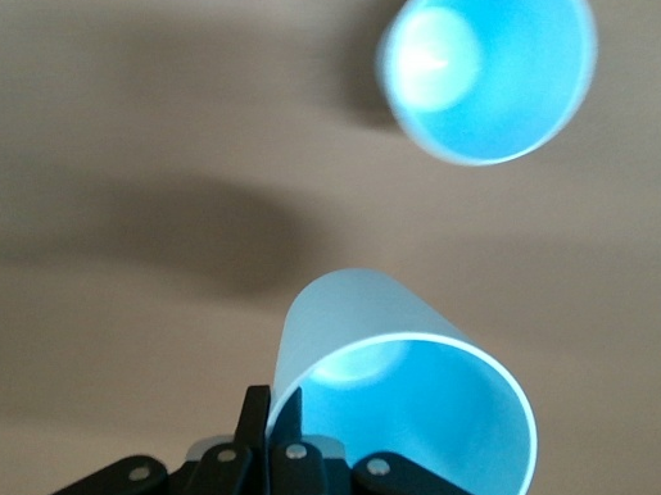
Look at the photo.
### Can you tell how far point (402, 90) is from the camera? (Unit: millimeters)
271 mm

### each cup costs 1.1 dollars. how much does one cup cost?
1.1 dollars

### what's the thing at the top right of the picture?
it's a cup, seen from its open end.

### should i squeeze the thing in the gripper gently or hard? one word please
gently

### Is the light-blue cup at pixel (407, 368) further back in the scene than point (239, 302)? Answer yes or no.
No

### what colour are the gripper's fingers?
mostly black

